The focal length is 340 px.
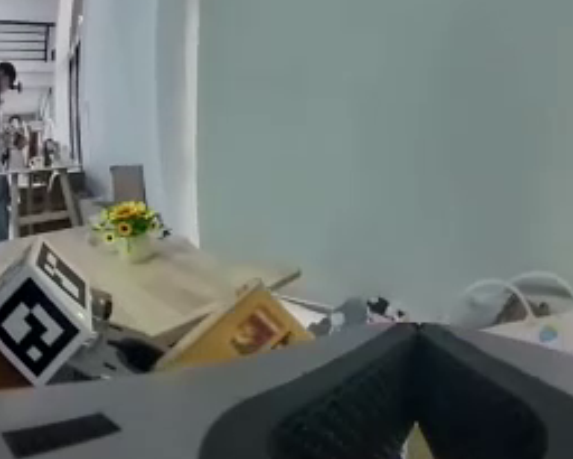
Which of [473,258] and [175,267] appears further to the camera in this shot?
[175,267]

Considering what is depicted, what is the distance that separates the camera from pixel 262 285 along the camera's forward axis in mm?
322

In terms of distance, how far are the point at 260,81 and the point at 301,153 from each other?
1.068ft

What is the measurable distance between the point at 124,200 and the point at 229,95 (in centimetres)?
109.6

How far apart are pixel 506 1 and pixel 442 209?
52.7 cm

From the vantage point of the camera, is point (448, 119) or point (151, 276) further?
point (151, 276)

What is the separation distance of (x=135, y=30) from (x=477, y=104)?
1.765 m

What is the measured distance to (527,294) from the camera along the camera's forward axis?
65.7 centimetres

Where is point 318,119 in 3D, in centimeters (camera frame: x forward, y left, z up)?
(100.9, -8.7, 33.1)

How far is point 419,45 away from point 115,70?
1980mm

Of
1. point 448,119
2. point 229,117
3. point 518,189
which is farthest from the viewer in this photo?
point 229,117

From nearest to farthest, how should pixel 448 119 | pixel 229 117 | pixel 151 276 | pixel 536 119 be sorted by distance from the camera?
1. pixel 536 119
2. pixel 448 119
3. pixel 151 276
4. pixel 229 117

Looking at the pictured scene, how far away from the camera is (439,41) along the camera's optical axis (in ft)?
2.162

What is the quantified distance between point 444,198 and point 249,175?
0.787m

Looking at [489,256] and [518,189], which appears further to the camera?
[489,256]

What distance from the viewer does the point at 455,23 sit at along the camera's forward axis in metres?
0.615

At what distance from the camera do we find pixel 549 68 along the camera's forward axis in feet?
1.609

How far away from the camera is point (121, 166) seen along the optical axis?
6.721 ft

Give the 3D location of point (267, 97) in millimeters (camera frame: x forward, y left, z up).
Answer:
(1170, 84, 454)

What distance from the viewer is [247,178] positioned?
135.3 centimetres

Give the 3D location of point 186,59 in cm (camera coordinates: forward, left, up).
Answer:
(149.2, 49.3, 74.0)

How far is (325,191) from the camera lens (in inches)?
41.56

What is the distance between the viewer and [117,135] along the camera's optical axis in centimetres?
210.4
